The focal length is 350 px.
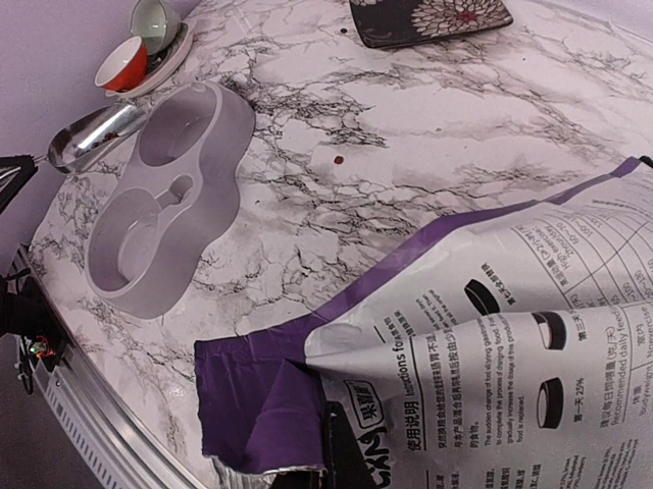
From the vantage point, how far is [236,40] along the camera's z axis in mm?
499

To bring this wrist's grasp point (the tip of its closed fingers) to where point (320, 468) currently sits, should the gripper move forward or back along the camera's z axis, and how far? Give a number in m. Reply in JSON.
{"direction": "back", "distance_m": 0.028}

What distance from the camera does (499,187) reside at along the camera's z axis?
286 millimetres

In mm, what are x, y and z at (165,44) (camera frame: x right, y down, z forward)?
(-278, -361, 532)

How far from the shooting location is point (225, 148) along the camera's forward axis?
1.219ft

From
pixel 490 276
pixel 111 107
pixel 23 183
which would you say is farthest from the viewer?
pixel 111 107

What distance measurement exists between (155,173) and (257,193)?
12.1 centimetres

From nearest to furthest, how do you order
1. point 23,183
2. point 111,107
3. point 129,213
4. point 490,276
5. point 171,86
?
point 490,276
point 23,183
point 111,107
point 129,213
point 171,86

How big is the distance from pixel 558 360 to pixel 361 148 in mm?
296

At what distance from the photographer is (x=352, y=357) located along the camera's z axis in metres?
0.111

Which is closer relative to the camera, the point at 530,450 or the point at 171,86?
the point at 530,450

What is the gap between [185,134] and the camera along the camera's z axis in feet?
1.444

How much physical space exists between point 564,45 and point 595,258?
0.387 metres

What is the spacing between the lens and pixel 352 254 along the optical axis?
0.310 metres

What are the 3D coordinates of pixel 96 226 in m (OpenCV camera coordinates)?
(-0.273, -0.019, 0.375)

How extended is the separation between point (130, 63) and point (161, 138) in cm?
20.0

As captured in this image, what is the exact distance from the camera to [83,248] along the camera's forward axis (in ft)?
1.472

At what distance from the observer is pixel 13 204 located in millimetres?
497

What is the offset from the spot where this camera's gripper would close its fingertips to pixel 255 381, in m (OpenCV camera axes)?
(-0.025, 0.001, 0.030)

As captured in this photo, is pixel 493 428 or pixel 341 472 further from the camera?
pixel 493 428

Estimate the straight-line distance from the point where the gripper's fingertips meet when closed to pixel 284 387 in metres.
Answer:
0.015

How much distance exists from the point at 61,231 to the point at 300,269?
455mm

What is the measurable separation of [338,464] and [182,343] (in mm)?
310

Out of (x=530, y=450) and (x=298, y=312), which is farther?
(x=298, y=312)

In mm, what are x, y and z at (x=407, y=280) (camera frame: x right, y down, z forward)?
(34, 15, 129)

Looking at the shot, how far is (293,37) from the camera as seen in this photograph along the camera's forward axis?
452 millimetres

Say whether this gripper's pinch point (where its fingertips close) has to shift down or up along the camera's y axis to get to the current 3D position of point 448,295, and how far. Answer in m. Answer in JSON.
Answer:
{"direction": "up", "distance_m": 0.032}
